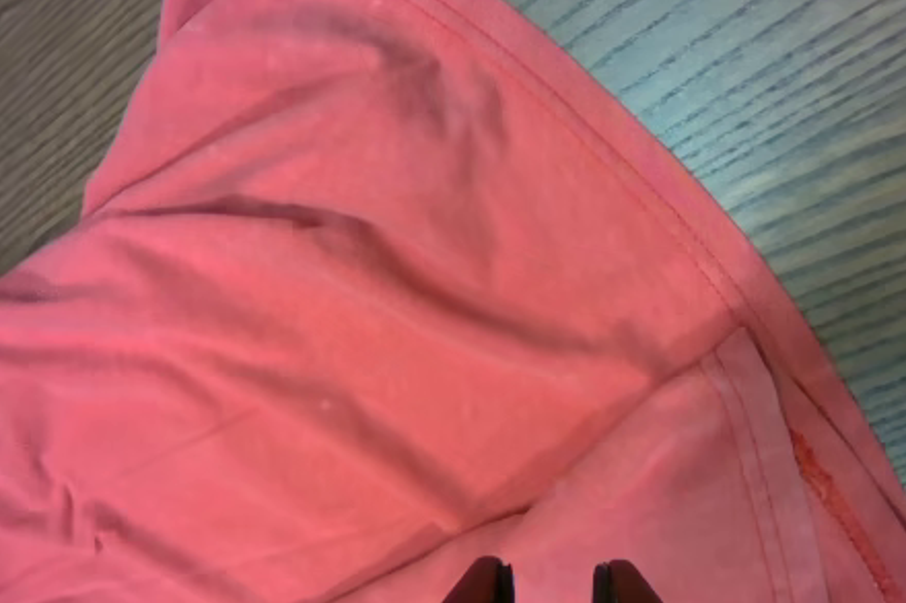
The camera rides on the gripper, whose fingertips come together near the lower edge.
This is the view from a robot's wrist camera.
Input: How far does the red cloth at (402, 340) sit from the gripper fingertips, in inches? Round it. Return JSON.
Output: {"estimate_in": 7}
